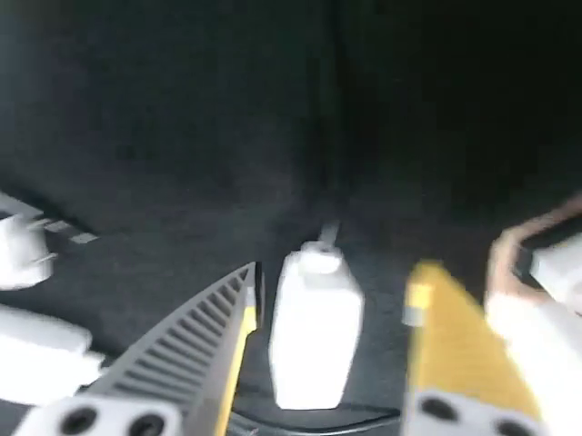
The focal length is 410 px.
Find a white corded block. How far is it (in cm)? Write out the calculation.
Location: (25, 256)
Endpoints: (27, 221), (27, 286)
Apparent span = 286 - 221 = 65 px
Physical span: about 2.5 cm
Distance = focal length * physical span / apparent span = 410 * 2.5 / 65 = 15.8 cm
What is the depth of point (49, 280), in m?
0.169
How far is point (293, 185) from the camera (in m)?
0.143
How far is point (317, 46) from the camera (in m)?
0.124
